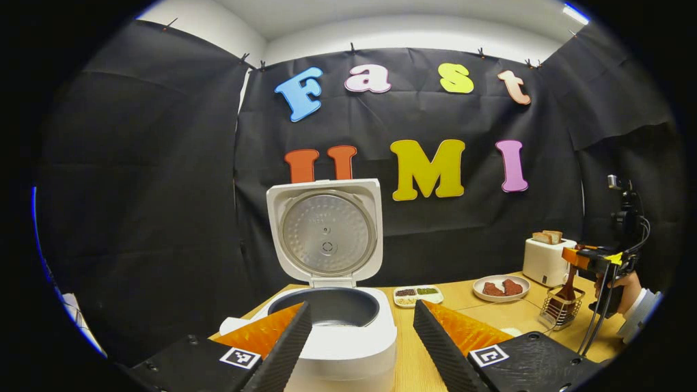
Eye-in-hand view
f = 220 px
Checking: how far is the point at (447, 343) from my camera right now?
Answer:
The camera is 70 mm from the point at (447, 343).
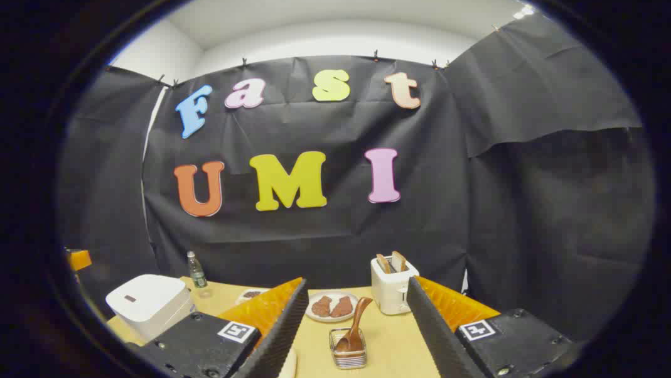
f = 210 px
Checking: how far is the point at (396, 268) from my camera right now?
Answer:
The camera is 605 mm from the point at (396, 268).
